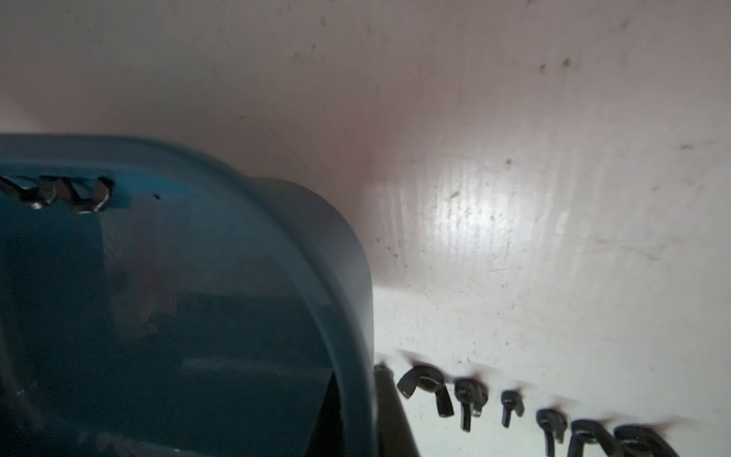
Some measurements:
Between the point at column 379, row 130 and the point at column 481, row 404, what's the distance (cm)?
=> ~16.6 cm
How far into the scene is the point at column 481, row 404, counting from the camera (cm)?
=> 17.8 cm from the camera.
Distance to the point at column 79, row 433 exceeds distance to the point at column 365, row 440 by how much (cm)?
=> I'd say 9.9 cm.
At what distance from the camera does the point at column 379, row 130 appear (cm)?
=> Roughly 10.6 cm.
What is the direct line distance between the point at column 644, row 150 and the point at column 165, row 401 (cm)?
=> roughly 22.3 cm
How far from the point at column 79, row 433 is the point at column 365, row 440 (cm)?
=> Just about 19.9 cm.
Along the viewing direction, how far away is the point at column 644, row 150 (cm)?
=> About 8.4 cm.
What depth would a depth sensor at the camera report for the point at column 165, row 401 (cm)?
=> It's 15.0 cm away.
